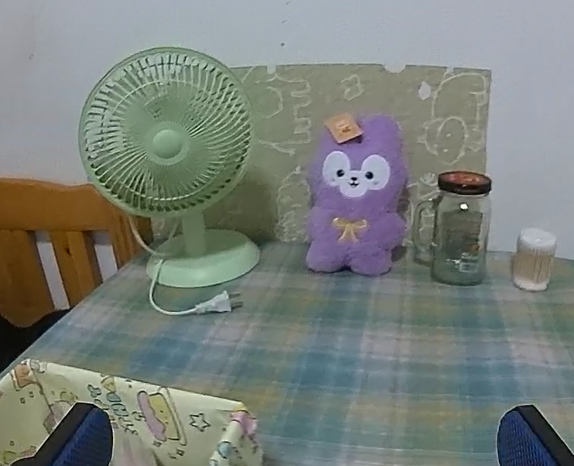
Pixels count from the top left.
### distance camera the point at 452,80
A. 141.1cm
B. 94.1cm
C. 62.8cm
C.

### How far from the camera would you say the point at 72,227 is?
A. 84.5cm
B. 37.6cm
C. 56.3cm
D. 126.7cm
A.

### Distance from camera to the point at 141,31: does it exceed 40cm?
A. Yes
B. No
A.

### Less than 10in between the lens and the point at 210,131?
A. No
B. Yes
A.

